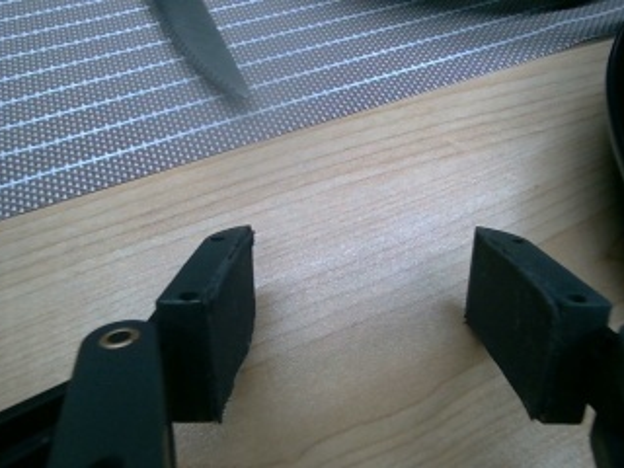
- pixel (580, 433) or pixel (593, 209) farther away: pixel (593, 209)
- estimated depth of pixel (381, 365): 10.0 centimeters
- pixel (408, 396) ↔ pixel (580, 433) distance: 3.6 centimeters
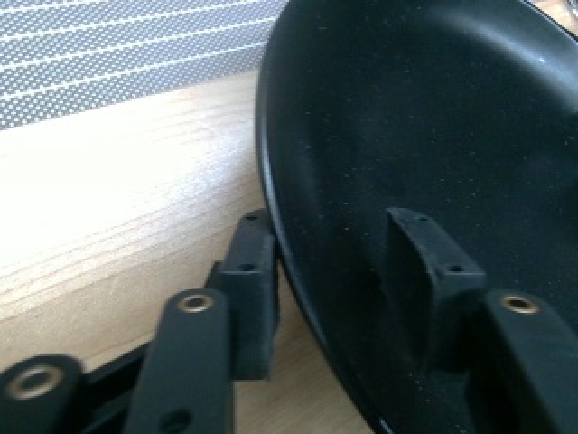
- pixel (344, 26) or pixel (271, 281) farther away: pixel (344, 26)
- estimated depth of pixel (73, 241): 13.2 centimeters
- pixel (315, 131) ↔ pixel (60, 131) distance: 9.4 centimeters
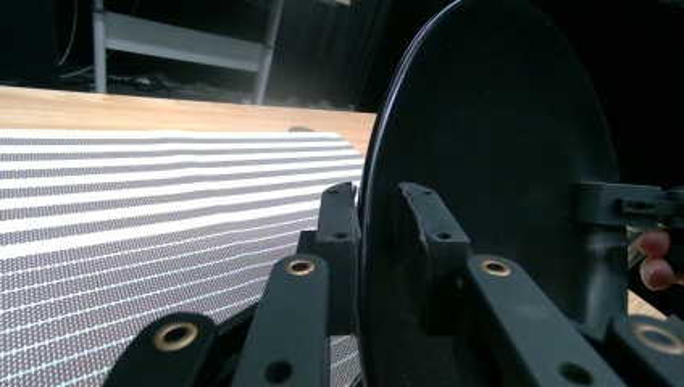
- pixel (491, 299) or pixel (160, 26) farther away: pixel (160, 26)
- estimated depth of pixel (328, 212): 9.0 centimeters
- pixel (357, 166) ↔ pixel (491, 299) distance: 39.1 centimeters
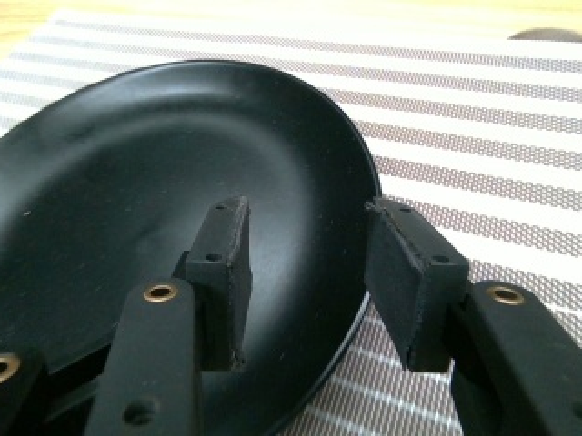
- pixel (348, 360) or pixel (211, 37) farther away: pixel (211, 37)
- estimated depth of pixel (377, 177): 15.5 centimeters
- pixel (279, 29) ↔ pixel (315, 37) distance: 3.0 centimeters
